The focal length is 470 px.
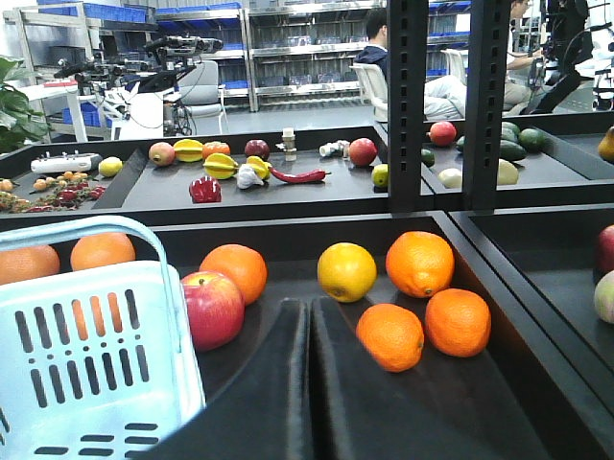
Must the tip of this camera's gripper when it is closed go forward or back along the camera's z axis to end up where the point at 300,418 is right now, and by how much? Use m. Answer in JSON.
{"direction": "back", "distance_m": 0.048}

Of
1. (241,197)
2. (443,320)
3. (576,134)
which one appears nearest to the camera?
(443,320)

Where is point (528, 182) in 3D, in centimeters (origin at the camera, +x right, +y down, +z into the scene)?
(52.8, -7.7, 113.9)

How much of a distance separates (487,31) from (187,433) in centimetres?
78.1

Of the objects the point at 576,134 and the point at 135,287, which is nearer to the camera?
the point at 135,287

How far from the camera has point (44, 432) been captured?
1.532 ft

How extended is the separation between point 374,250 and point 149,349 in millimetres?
434

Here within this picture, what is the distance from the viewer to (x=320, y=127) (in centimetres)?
154.2

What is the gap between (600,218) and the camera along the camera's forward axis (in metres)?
0.783

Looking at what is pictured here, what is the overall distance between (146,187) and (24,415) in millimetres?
886

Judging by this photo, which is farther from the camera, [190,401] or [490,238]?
[490,238]

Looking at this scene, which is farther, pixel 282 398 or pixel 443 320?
pixel 443 320

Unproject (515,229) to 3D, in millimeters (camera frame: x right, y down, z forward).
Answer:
(346, 25, 791)

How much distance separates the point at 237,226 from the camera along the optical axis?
0.806 meters

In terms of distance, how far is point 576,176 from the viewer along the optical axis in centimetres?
116.0

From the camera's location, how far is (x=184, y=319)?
1.237 ft

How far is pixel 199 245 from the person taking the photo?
32.18 inches

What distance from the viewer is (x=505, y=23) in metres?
0.714

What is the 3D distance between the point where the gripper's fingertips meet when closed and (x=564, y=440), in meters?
0.393

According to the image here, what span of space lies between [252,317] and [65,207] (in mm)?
666

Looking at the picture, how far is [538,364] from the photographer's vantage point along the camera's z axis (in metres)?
0.453

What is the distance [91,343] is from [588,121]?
5.295 feet

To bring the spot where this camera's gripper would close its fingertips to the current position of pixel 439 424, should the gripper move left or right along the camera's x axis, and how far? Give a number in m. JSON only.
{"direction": "right", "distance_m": 0.019}

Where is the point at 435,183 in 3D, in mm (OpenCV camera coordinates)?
(254, -62, 937)

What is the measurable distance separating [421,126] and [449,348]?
39.6cm

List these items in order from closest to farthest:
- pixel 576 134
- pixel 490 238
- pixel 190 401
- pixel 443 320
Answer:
pixel 190 401
pixel 443 320
pixel 490 238
pixel 576 134

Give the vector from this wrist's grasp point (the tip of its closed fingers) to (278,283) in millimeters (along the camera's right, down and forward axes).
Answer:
(-44, 79, 633)
